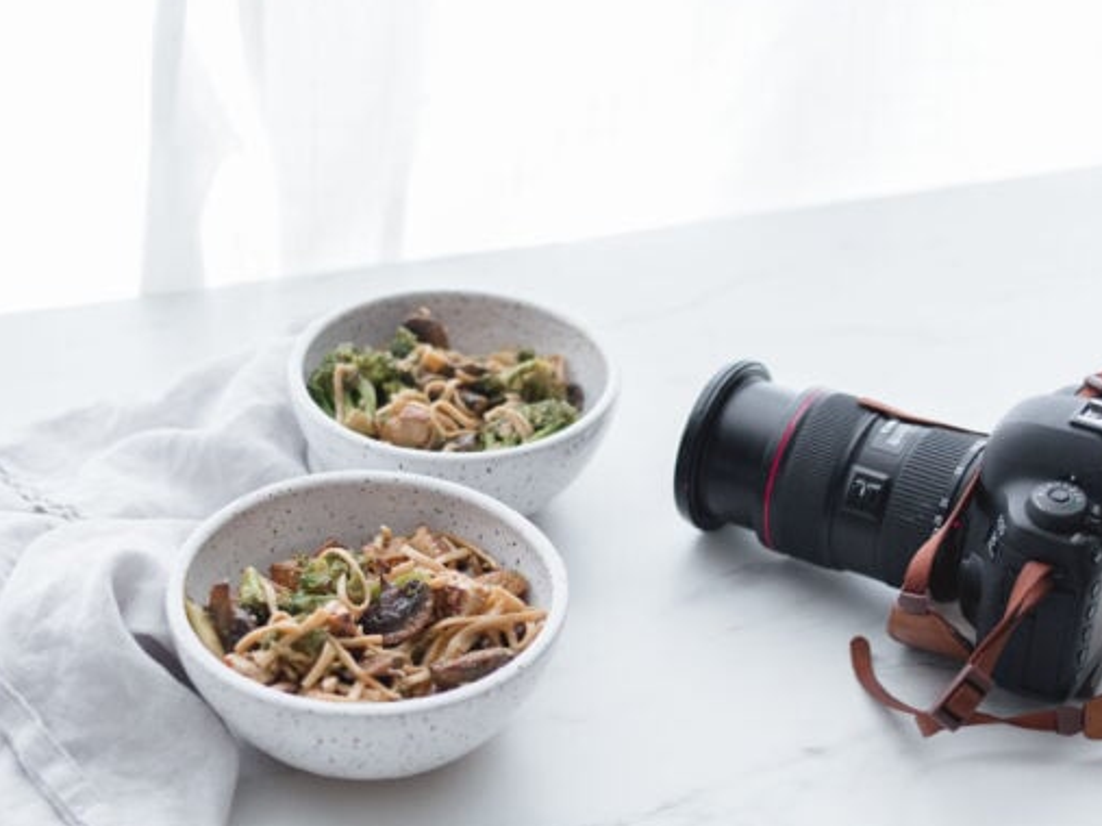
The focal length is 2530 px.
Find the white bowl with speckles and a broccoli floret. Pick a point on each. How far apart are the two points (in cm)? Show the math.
White bowl with speckles: pixel (357, 524), depth ~ 107.1 cm
Broccoli floret: pixel (357, 381), depth ~ 114.0 cm
Gap in the image plane ~ 6.4 cm
Depth gap = 114.0 - 107.1 = 6.9 cm
Straight-line distance = sqrt(gap in the image plane**2 + depth gap**2) = sqrt(6.4**2 + 6.9**2) = 9.4 cm
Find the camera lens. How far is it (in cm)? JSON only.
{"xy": [818, 472], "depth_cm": 110.2}
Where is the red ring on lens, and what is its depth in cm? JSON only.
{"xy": [779, 464], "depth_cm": 110.9}
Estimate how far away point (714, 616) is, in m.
1.108
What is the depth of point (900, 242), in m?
1.448
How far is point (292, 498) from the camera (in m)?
1.053
